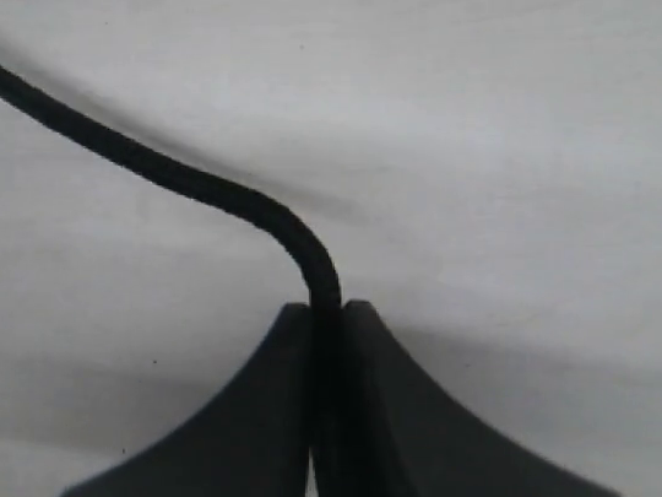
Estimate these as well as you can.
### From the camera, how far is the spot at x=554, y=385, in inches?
7.4in.

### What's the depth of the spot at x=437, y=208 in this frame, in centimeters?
18.2cm.

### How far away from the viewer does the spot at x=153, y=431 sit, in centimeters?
18.4cm.

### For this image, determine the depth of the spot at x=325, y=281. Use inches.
4.8in.

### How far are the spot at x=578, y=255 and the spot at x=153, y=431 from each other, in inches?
5.4in.

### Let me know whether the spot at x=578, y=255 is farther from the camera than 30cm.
No.

